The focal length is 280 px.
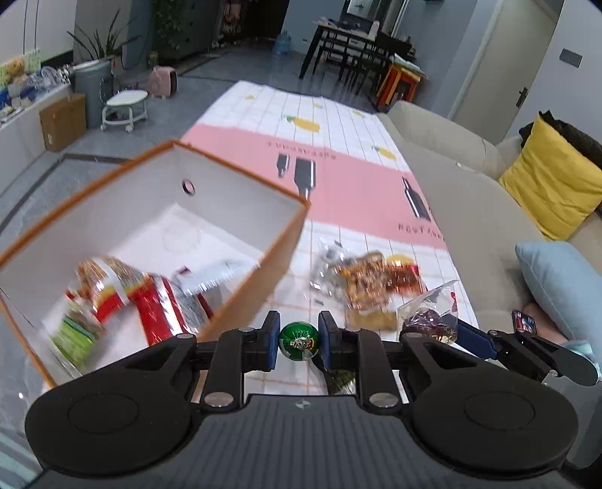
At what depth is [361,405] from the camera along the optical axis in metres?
0.06

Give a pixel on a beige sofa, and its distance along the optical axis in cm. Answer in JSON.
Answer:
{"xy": [470, 203], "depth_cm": 70.1}

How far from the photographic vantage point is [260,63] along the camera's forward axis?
2990mm

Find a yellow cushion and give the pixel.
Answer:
(549,183)

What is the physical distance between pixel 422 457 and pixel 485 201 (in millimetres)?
923

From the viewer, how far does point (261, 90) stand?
0.90m

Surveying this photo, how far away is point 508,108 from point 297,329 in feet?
10.46

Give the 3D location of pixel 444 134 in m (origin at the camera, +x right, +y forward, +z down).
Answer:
(0.591, 0.989, -0.488)

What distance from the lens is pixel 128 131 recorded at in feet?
4.08

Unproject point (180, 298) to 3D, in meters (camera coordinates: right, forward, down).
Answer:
(-0.130, 0.277, 0.049)

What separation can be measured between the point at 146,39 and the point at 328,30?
201.1 centimetres

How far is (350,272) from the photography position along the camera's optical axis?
1.154ft

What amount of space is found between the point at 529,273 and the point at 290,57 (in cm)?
454.1

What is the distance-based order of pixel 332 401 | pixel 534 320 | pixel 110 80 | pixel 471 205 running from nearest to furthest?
pixel 332 401 → pixel 534 320 → pixel 471 205 → pixel 110 80

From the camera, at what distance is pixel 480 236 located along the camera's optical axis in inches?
23.48

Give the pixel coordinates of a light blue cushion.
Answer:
(561, 285)

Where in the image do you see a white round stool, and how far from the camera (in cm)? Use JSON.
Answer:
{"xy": [124, 103], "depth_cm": 113.7}

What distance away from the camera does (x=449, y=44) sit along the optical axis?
185.2cm

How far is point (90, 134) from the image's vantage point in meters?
1.16

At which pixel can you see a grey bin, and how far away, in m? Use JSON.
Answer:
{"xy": [90, 87], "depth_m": 1.023}

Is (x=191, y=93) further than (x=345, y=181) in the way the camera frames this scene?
Yes

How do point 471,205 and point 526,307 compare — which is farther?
point 471,205
